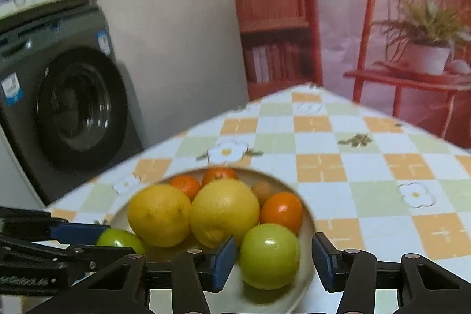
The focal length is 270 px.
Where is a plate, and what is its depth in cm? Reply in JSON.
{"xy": [305, 212], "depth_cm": 22.6}
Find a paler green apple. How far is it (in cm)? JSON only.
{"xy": [270, 261], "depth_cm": 17.1}
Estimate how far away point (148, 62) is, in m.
1.02
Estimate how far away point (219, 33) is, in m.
0.94
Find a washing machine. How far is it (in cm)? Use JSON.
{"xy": [63, 116], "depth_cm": 85.5}
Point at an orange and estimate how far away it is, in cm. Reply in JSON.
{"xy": [283, 212], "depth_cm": 21.5}
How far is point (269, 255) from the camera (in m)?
0.17
